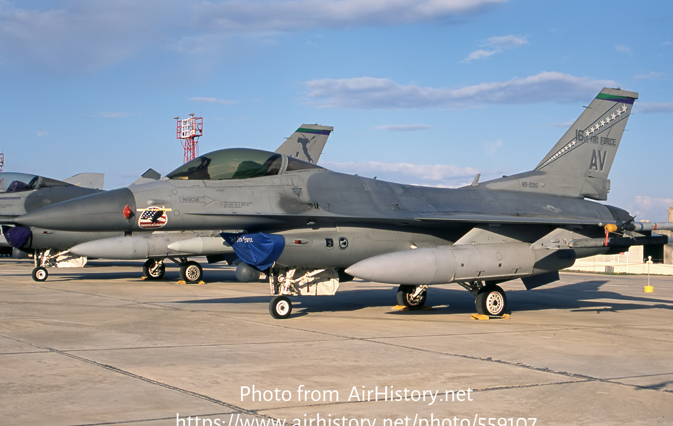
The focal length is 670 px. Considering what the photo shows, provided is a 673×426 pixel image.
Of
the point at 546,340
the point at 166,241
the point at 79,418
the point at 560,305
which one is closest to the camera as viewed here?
the point at 79,418

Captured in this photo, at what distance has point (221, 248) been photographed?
17.3 m

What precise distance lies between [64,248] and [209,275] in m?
4.75

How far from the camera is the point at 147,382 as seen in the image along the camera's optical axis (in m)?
6.27

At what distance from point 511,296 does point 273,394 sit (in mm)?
12318

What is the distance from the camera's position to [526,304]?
49.3 ft

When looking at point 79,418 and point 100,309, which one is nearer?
point 79,418

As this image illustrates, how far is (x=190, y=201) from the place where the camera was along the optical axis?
1090cm

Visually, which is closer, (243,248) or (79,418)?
(79,418)

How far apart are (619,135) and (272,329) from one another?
9.49 metres

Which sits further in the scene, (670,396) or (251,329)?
(251,329)

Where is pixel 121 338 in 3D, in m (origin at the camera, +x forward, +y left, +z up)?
(8.99, 2.82, -1.65)

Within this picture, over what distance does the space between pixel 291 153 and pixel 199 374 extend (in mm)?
16608

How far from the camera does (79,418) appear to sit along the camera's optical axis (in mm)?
4976

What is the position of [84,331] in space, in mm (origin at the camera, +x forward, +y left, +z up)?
(9554, 3517, -1656)

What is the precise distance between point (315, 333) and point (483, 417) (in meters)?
4.69

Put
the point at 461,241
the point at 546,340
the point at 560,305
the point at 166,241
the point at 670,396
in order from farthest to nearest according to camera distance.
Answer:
the point at 166,241
the point at 560,305
the point at 461,241
the point at 546,340
the point at 670,396

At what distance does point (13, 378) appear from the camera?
6330 mm

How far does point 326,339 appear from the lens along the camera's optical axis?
914 cm

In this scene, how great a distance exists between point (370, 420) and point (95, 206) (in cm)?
743

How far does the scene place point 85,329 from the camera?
981cm

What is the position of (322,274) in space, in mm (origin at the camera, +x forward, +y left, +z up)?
(11729, 245, -1065)

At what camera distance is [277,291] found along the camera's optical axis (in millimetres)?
11506
